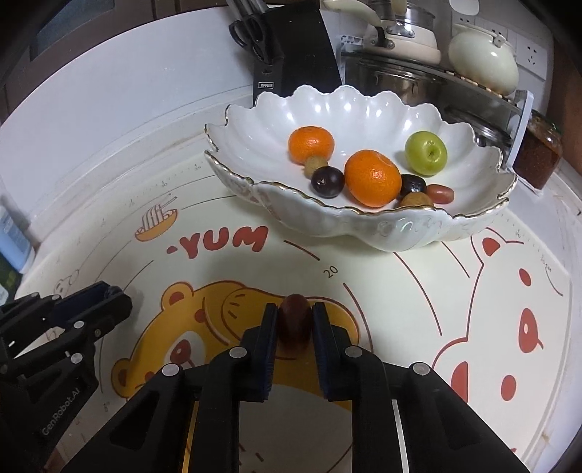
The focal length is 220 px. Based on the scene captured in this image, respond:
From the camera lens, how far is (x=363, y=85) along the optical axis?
14.39 inches

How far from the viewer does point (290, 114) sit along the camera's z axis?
10.01 inches

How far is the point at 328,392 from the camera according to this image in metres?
0.06

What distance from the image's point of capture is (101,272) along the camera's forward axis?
161 millimetres

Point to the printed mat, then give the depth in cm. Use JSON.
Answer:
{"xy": [400, 298], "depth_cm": 13.4}

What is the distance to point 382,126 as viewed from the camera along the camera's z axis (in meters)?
0.26

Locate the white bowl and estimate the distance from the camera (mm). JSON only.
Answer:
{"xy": [254, 120], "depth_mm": 225}

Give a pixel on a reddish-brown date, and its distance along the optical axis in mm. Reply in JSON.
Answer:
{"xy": [294, 321], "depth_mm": 112}

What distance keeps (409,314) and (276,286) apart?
0.09 metres

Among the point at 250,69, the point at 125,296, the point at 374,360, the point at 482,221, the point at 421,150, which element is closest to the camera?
the point at 374,360

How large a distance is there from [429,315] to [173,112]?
1.465 feet

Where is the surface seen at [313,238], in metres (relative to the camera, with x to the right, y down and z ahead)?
(0.014, -0.009, 0.170)

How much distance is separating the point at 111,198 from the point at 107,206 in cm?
1.7

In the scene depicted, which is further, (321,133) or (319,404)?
(321,133)

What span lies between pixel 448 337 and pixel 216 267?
170mm

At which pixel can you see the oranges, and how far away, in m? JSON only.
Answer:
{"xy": [372, 178], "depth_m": 0.151}

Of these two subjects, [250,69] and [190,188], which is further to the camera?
[250,69]

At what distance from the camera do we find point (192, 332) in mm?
127

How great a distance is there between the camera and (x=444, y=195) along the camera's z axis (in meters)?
0.17

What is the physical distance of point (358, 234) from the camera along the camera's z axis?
0.11 m

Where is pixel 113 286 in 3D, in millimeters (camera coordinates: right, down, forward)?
(-129, 26, 121)
